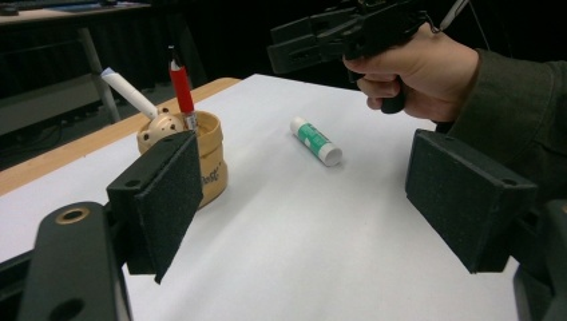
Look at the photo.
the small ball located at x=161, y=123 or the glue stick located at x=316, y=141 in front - the small ball
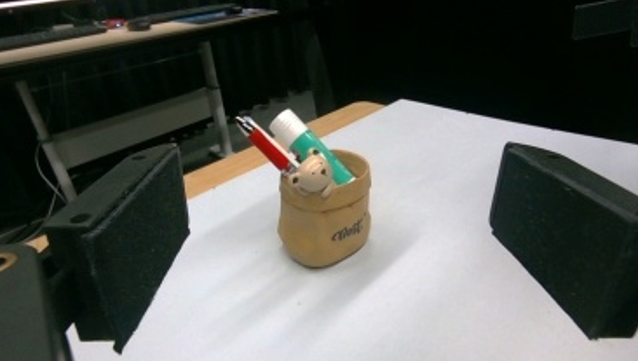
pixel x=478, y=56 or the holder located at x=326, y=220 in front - the holder located at x=326, y=220
